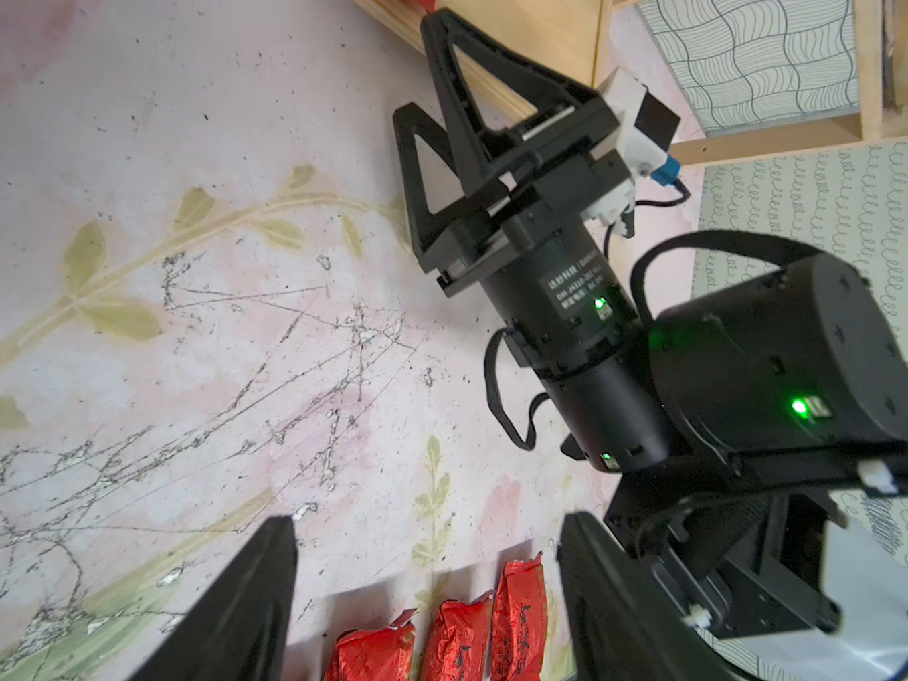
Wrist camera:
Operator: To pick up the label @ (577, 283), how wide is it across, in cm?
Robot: The physical width of the label @ (577, 283) comes out to 2.0 cm.
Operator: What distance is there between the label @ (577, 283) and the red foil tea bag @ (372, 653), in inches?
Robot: As the crow flies, the label @ (577, 283) to the red foil tea bag @ (372, 653) is 9.0 in.
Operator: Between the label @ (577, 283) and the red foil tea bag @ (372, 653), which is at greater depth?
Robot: Comparing the label @ (577, 283) with the red foil tea bag @ (372, 653), the object at greater depth is the red foil tea bag.
